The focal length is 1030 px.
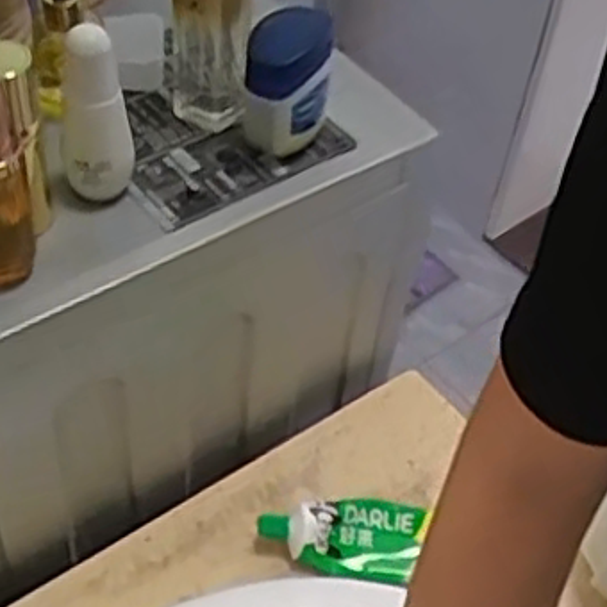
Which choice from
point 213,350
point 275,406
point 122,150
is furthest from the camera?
point 275,406

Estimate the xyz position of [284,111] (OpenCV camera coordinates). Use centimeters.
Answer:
(-1.2, -11.8, 63.6)

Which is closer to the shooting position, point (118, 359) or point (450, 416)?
point (118, 359)

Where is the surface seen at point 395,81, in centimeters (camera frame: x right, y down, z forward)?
(16.3, -39.8, 186.6)

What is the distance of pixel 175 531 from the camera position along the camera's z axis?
28.45 inches

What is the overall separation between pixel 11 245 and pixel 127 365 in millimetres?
119

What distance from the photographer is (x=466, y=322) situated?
72.53 inches

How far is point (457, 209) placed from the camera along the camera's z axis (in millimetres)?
1901

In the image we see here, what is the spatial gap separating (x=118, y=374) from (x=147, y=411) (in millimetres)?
60

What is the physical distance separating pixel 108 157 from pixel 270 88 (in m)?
0.10

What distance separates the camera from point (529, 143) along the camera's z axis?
1.78m

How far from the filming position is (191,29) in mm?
646

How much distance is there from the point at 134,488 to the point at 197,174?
23.7 centimetres

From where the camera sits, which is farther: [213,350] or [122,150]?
[213,350]

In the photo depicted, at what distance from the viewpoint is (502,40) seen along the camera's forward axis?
1954 millimetres

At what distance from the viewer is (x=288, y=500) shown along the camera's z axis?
761 mm

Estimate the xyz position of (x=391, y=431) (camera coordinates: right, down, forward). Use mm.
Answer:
(67, 98, 800)

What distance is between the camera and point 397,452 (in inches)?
31.04

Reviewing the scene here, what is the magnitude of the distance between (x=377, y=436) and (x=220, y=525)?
0.467 feet

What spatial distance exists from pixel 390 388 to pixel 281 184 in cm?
24.6

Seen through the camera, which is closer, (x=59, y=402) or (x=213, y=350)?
(x=59, y=402)

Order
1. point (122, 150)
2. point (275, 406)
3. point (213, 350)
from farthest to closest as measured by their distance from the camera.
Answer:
point (275, 406), point (213, 350), point (122, 150)

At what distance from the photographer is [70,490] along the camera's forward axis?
0.69 metres
